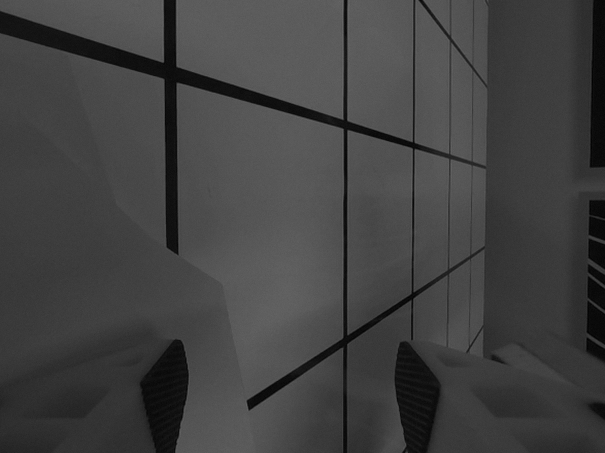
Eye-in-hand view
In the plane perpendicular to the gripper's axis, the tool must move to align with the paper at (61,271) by 45 millimeters left and 26 millimeters up.
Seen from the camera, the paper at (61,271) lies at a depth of 80 millimeters.
